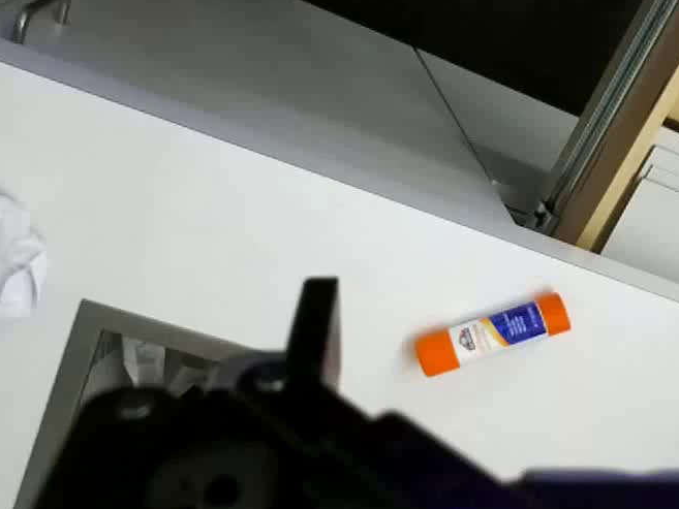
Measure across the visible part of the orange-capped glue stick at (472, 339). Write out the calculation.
True size: about 10.2 cm
Edge pixels: (419, 358), (564, 309)
Apparent size = sqrt((564 - 419)^2 + (358 - 309)^2) = 153 px
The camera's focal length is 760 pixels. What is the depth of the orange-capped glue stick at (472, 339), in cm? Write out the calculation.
Distance from the camera = focal length * true size / apparent size = 760 * 10.2 / 153 = 50.7 cm
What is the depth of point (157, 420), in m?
0.105
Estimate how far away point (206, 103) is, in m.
0.544
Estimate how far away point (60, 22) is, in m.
0.579
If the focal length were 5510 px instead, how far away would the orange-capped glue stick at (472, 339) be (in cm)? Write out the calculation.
Distance from the camera = focal length * true size / apparent size = 5510 * 10.2 / 153 = 367.3 cm
